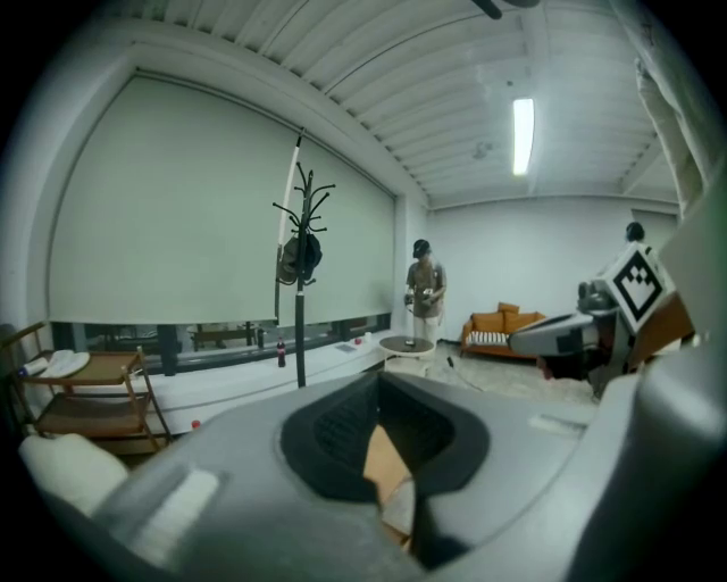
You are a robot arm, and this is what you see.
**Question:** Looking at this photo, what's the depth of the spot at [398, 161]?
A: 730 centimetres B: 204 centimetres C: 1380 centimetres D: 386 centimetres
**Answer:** B

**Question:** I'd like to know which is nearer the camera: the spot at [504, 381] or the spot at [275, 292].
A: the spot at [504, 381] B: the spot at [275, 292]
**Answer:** B

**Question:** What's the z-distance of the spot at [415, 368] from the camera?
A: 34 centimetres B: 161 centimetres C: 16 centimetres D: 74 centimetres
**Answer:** B

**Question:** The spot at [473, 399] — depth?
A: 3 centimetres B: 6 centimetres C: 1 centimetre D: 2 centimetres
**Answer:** B

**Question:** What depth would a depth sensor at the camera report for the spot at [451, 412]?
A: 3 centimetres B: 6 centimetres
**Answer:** B

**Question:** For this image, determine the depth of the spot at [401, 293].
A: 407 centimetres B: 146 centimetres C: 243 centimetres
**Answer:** C

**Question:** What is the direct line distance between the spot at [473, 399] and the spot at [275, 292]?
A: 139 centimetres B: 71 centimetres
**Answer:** A

